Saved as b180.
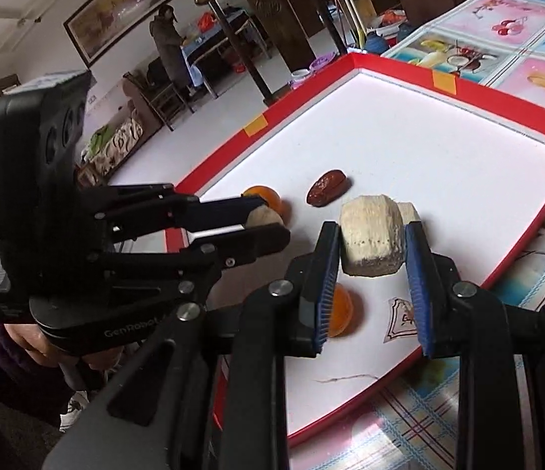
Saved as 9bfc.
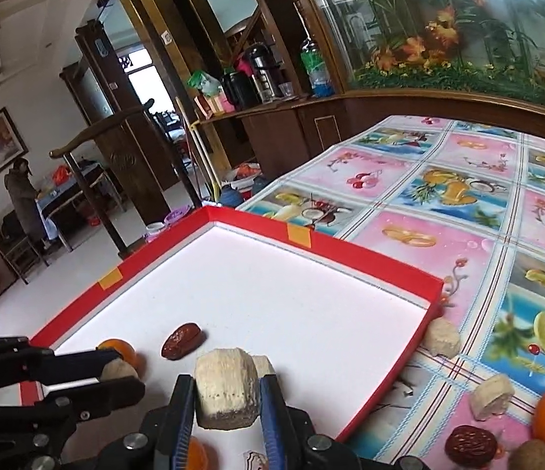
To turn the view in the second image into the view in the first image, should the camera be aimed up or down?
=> down
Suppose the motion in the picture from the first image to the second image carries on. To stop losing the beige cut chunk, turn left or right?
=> left
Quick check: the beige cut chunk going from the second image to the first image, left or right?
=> right
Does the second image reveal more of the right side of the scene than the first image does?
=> yes
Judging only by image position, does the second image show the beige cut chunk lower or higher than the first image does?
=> lower
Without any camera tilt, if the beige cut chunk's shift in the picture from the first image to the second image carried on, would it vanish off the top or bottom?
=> bottom
